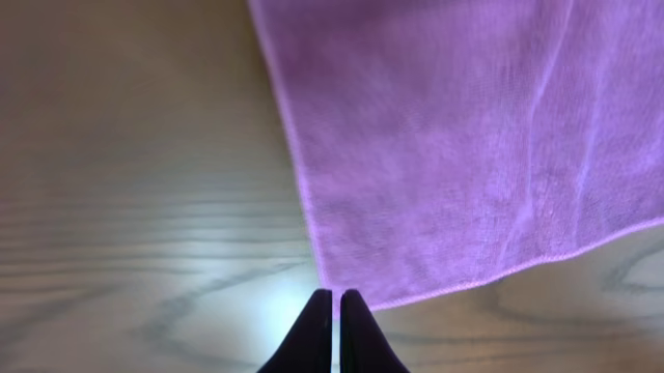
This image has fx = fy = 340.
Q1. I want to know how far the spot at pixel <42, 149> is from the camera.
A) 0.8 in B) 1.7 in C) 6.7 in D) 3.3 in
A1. C

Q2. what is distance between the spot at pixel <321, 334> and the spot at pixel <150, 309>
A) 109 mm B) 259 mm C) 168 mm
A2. C

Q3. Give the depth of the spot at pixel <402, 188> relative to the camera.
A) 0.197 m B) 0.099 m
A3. A

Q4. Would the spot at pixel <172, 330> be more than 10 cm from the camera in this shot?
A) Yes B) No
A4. A

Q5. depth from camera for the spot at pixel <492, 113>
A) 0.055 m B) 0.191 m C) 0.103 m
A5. B

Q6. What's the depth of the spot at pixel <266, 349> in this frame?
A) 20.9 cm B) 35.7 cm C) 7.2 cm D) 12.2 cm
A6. A

